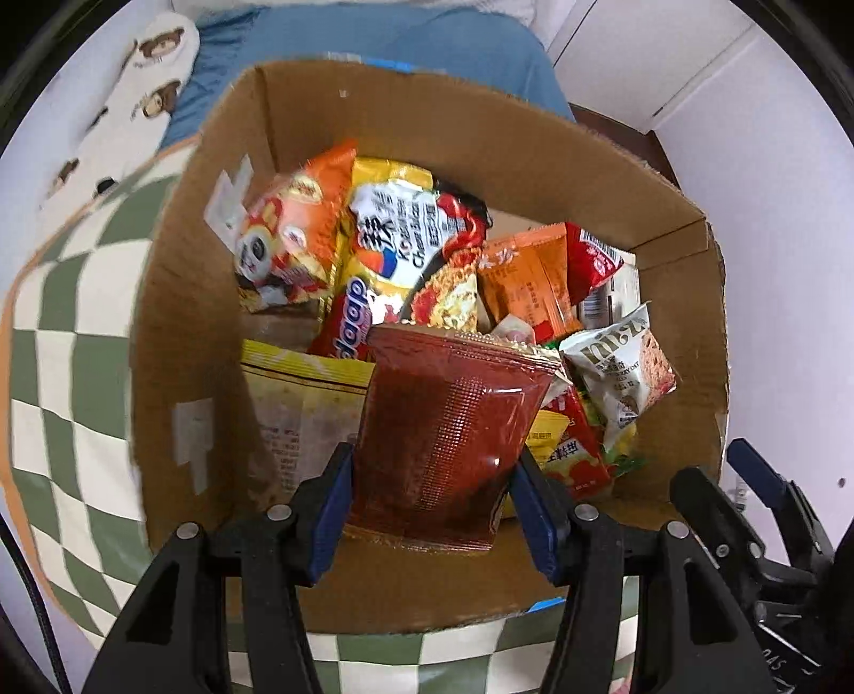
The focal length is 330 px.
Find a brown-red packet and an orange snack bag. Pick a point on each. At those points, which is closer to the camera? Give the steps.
Brown-red packet: pixel (452, 403), depth ≈ 9.9 cm
Orange snack bag: pixel (286, 246), depth ≈ 13.4 cm
Comparison: 9.9 < 13.4
Closer to the camera: brown-red packet
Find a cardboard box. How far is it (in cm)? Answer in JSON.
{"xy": [526, 160], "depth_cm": 17.2}
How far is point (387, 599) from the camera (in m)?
0.117
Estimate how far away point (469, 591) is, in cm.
12.5
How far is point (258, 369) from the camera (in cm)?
12.9
